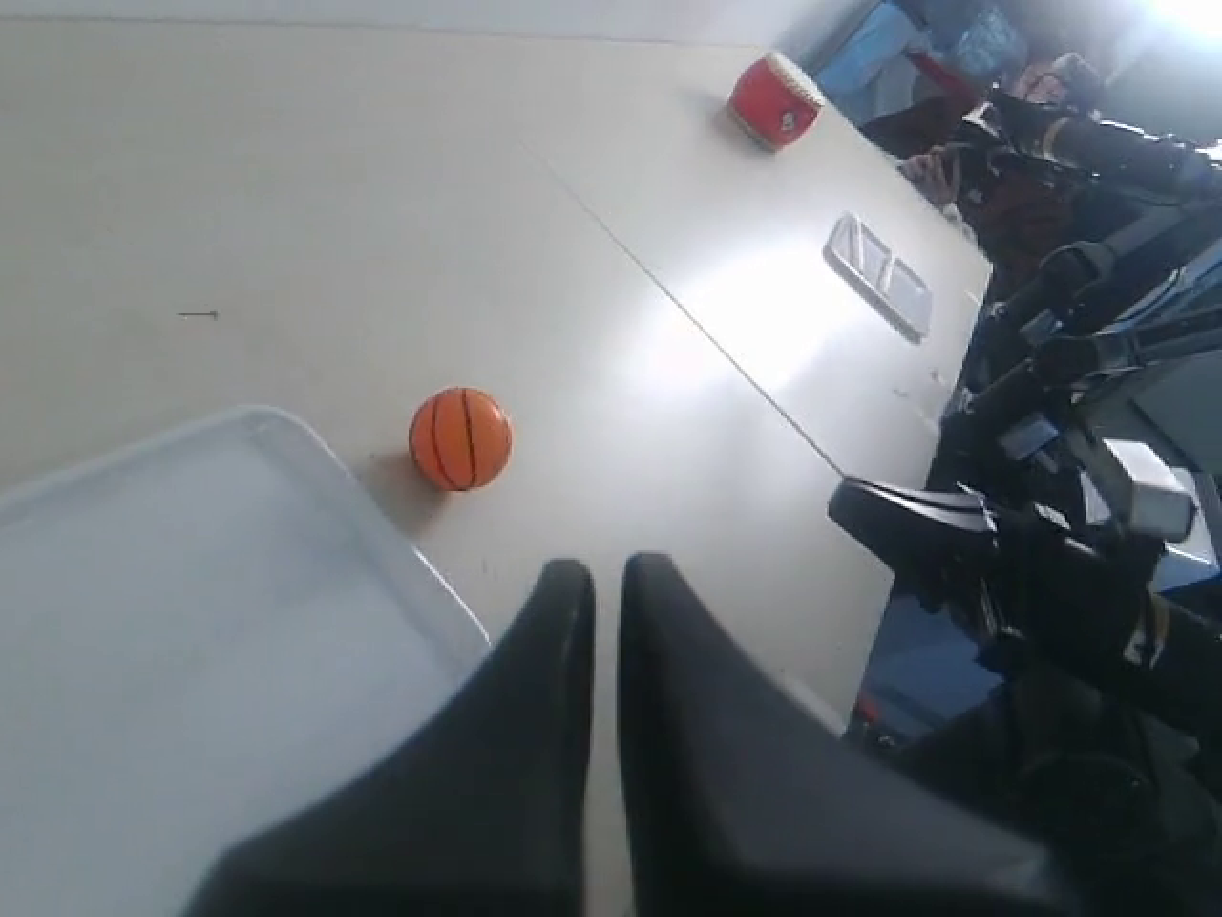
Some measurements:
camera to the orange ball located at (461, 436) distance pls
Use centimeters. 51.6
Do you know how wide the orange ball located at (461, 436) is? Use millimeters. 57
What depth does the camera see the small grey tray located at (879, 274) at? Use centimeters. 135.2
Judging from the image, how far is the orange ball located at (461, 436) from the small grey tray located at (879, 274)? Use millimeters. 983
